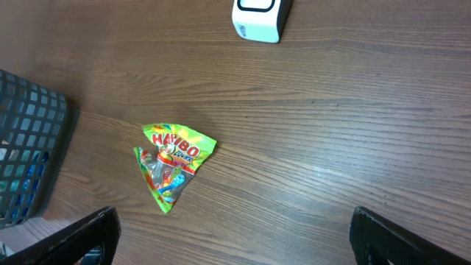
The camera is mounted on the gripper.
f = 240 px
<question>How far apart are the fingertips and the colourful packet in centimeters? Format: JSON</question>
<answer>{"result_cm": 35.6}</answer>
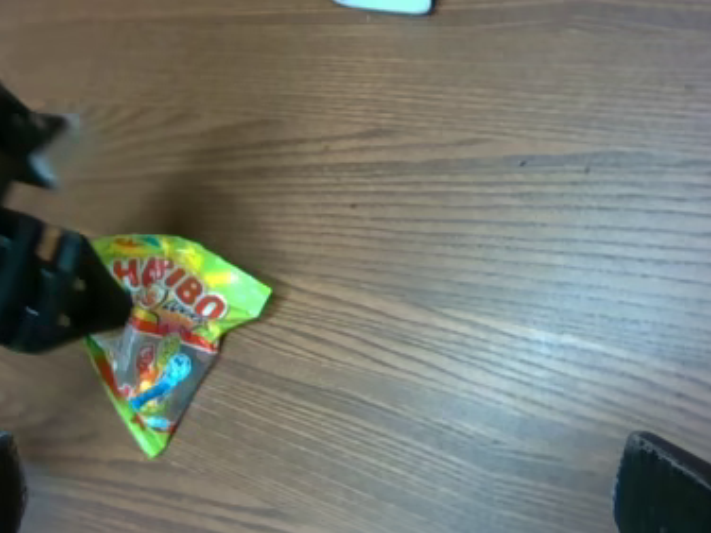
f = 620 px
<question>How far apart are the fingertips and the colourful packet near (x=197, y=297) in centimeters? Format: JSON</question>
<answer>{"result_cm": 37.1}</answer>
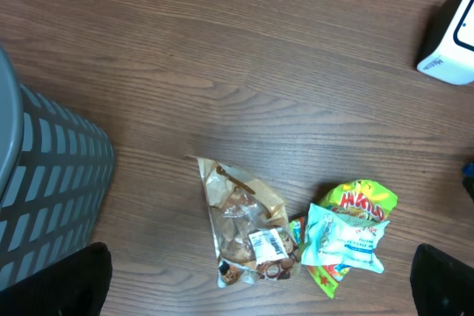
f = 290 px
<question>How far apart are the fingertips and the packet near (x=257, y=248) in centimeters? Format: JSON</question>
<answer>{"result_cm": 28.5}</answer>
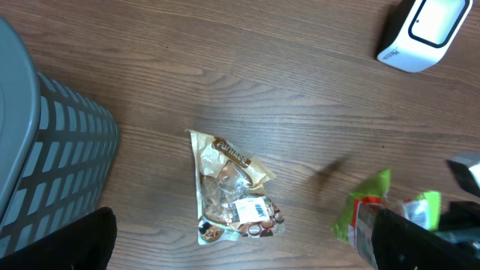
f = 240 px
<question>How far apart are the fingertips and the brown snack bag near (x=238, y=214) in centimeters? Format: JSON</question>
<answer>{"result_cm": 31.1}</answer>
